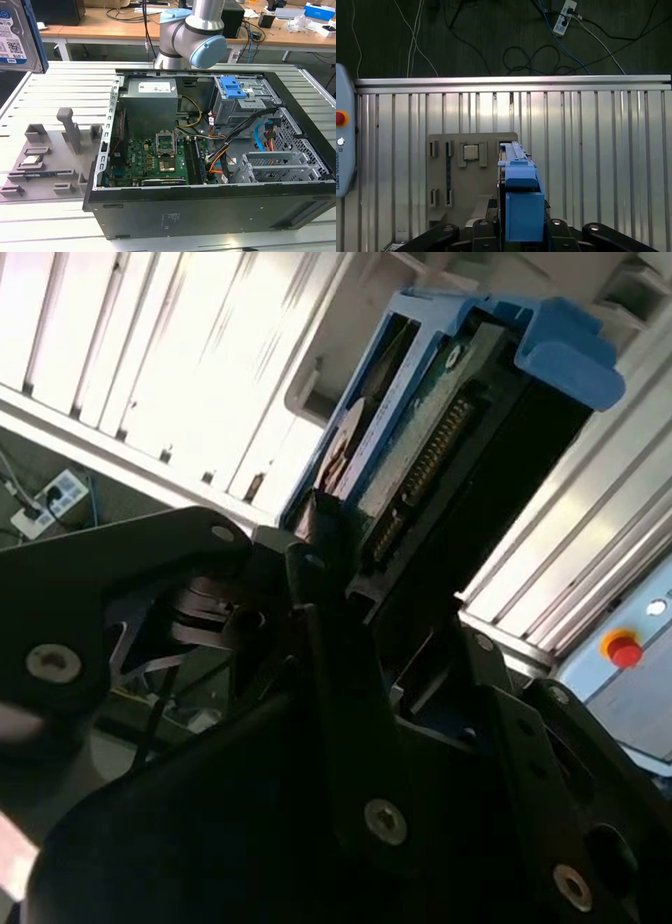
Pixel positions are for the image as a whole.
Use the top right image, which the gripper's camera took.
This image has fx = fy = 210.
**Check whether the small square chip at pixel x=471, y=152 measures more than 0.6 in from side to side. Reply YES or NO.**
YES

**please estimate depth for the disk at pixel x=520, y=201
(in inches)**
about 4.3 in

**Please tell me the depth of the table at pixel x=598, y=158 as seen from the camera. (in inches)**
about 19.2 in

